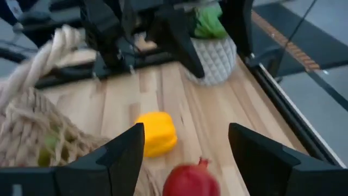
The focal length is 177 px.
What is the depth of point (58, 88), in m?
0.510
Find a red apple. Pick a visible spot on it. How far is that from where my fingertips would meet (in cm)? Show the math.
Where the fingertips would meet: pixel (190, 128), depth ~ 10.9 cm
Red apple: pixel (190, 182), depth ~ 23.8 cm
Forward = object depth - fingertip depth = 23.8 - 10.9 = 12.9 cm
Right of the fingertips ~ 1.3 cm
Down from the fingertips ~ 9.5 cm
Distance = sqrt(forward**2 + right**2 + down**2) = sqrt(12.9**2 + 1.3**2 + 9.5**2) = 16.1 cm
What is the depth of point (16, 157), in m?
0.148
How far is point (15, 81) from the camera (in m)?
0.158
